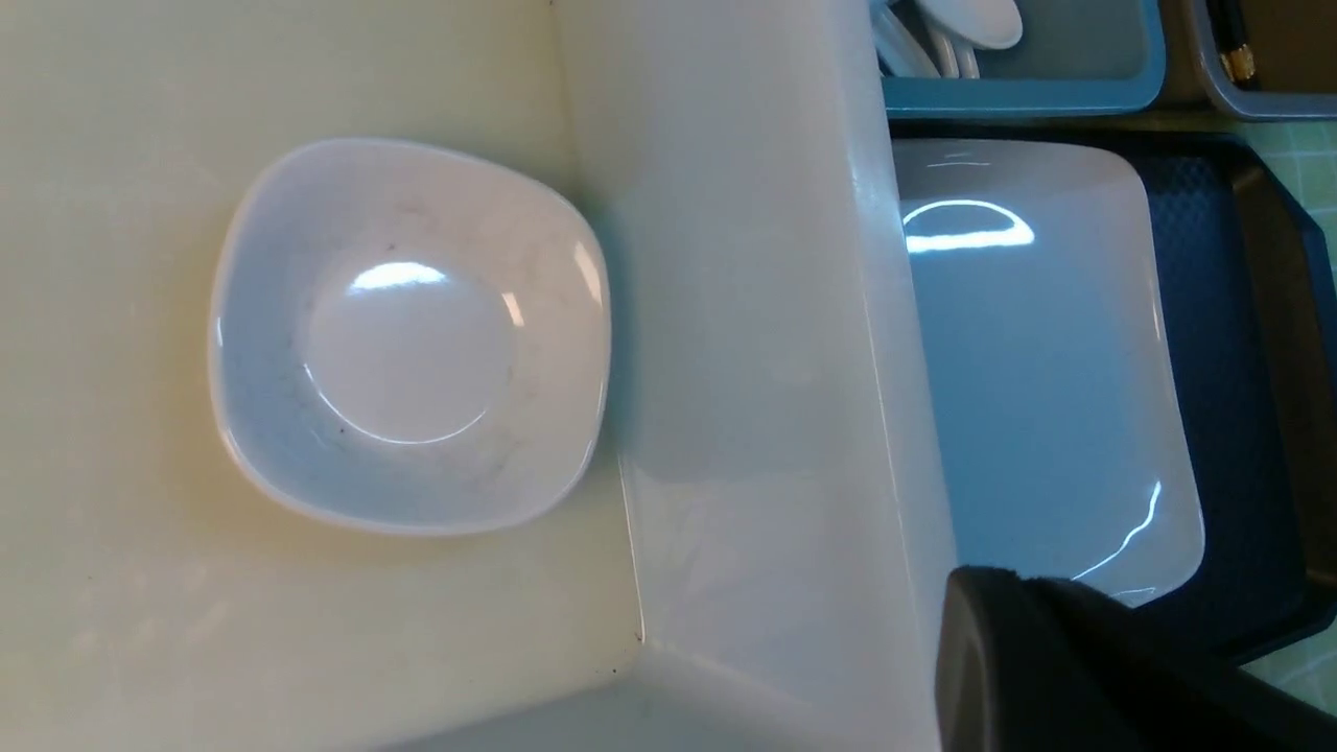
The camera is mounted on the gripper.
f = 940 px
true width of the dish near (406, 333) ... 127 mm
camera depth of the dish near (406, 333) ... 325 mm
